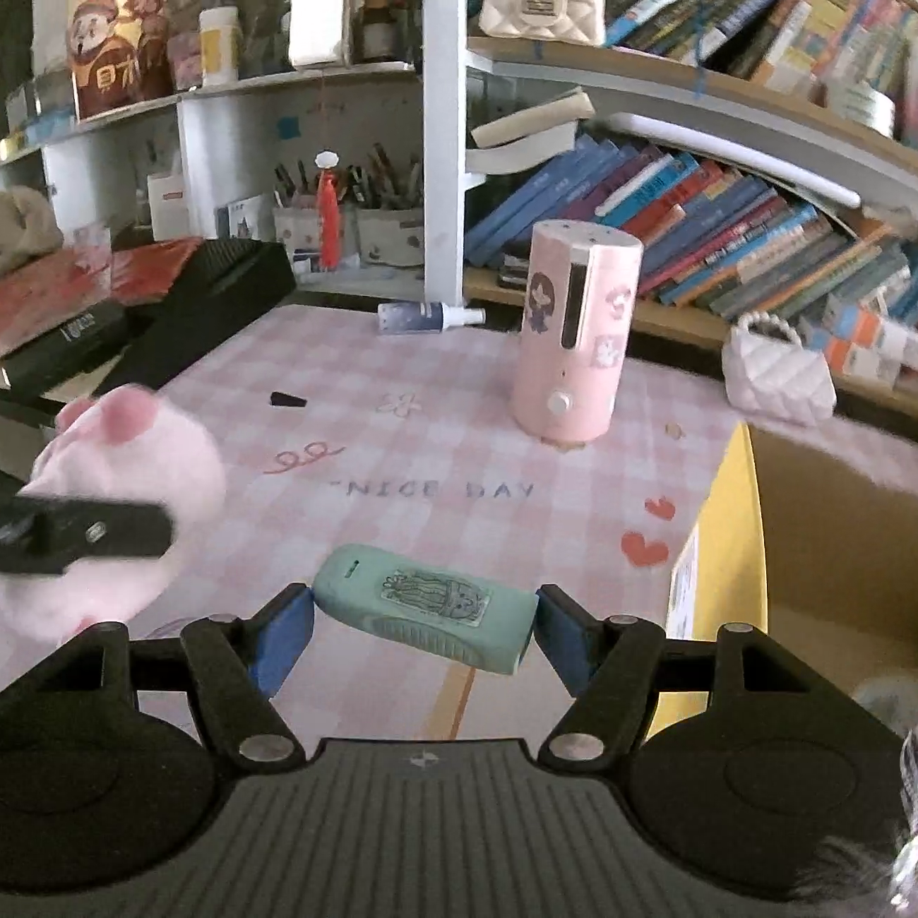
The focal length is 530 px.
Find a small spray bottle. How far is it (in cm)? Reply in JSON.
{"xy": [426, 316], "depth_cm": 55.5}
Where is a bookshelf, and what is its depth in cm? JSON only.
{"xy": [758, 212], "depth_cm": 45.9}
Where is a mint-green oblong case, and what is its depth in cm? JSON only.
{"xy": [426, 608], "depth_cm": 12.6}
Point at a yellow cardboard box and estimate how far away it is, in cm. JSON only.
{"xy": [863, 537], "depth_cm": 22.3}
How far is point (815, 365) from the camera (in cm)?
43.3
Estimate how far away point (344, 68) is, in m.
0.484
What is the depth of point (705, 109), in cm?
45.9
